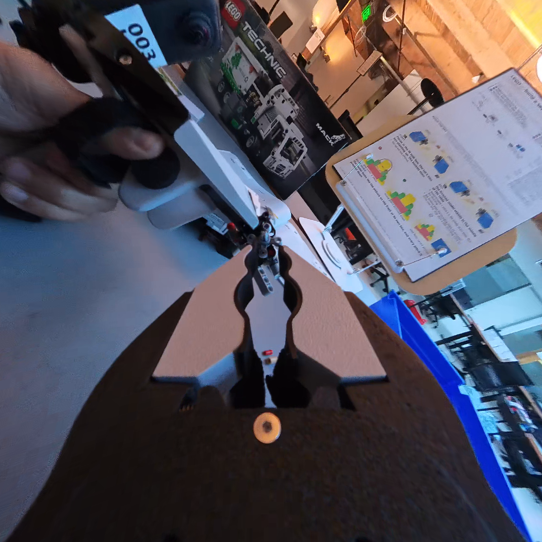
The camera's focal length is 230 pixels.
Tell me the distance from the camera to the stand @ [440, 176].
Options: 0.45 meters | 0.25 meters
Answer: 0.45 meters
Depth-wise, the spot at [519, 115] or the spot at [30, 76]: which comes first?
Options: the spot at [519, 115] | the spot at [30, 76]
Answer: the spot at [30, 76]
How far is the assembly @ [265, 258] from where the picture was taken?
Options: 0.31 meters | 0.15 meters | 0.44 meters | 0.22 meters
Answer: 0.15 meters
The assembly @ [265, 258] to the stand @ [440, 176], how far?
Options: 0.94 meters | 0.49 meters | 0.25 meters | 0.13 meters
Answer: 0.49 meters
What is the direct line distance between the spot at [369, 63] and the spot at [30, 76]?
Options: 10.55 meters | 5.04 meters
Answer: 5.04 meters
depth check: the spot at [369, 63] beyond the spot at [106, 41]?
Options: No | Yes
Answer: Yes
